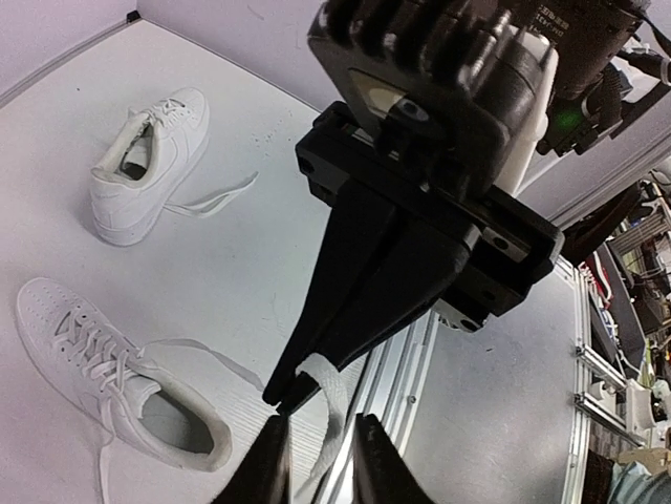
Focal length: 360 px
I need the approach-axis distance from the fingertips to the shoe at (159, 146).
Roughly 12.5 inches.
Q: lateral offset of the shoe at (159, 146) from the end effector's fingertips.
Left: 7.5 inches.
